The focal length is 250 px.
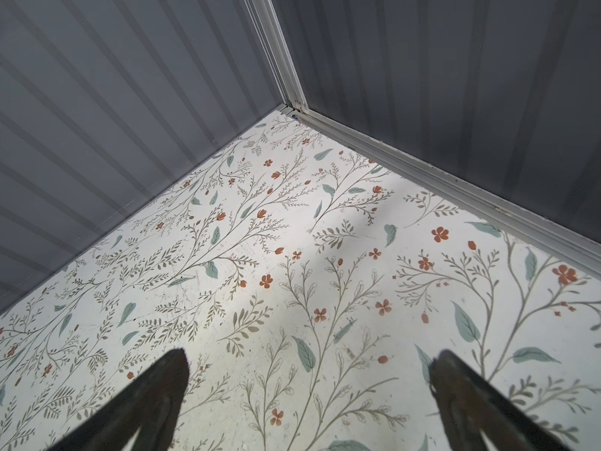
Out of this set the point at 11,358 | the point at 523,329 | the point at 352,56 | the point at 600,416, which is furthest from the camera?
the point at 11,358

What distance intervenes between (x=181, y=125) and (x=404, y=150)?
0.419m

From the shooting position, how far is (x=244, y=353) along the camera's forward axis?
0.261 meters

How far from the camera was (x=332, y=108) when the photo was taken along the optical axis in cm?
49.0

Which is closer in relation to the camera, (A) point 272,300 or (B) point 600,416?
(B) point 600,416

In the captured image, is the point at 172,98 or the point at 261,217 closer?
the point at 261,217

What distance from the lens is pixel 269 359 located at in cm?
24.7

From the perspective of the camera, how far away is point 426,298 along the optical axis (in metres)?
0.225

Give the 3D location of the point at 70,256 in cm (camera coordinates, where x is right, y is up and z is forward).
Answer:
(-45.1, -5.7, 51.8)

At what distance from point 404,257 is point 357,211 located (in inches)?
3.13

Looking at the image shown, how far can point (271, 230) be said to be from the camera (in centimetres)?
34.2

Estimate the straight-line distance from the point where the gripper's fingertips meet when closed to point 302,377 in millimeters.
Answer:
153

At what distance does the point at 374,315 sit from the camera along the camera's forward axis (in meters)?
0.234

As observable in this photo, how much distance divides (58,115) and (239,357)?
0.452 m

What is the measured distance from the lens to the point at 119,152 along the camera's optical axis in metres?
0.472

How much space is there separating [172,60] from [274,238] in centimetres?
36.1

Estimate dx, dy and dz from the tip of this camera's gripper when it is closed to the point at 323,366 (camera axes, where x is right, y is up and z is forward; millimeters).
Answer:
(19, -68, 131)

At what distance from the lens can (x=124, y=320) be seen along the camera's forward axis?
349mm

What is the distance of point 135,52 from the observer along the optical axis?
416 mm

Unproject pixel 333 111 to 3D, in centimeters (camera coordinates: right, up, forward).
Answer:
(6.6, 21.2, 49.2)

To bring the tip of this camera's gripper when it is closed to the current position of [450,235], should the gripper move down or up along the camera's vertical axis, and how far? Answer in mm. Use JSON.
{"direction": "up", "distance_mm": 39}

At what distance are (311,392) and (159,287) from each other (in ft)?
0.834

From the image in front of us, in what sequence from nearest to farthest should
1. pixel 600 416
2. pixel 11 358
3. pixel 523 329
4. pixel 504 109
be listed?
pixel 600 416
pixel 523 329
pixel 504 109
pixel 11 358

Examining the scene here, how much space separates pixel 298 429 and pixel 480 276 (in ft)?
0.644

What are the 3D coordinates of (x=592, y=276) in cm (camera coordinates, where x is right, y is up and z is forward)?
(22.9, -3.7, 18.9)

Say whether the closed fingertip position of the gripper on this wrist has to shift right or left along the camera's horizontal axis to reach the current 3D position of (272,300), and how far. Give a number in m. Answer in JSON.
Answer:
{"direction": "left", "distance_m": 0.033}

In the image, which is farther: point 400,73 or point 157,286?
point 157,286
